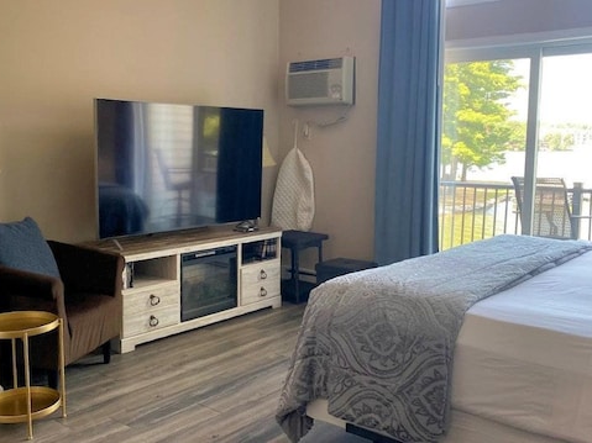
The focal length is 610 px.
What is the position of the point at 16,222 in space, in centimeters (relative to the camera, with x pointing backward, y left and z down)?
(-336, 155, 1)

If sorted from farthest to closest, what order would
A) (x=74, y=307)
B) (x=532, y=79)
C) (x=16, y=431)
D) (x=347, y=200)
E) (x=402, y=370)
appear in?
(x=347, y=200) → (x=532, y=79) → (x=74, y=307) → (x=16, y=431) → (x=402, y=370)

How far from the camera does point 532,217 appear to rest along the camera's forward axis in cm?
449

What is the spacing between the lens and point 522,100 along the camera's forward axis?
443cm

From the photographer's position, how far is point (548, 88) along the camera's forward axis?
435 cm

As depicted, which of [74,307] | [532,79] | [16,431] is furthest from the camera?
[532,79]

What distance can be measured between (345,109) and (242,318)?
6.30 feet

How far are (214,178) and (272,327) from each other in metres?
1.16

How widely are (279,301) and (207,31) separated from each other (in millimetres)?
2201

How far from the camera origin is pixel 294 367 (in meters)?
2.47

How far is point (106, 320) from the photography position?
3352mm

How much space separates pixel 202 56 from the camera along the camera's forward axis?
474 centimetres

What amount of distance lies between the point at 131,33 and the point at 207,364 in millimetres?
2306

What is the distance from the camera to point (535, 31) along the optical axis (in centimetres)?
424

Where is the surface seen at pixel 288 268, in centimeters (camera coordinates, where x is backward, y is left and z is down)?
(-547, 7, 42)

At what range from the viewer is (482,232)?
4.78 metres

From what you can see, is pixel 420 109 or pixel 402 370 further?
pixel 420 109

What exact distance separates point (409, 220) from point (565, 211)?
108 centimetres

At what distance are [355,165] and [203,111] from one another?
4.70ft

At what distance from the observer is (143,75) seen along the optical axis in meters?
4.31

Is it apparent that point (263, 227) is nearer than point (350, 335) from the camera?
No

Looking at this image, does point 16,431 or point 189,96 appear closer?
point 16,431

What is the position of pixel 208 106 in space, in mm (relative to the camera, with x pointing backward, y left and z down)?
(-4315, 620, -811)
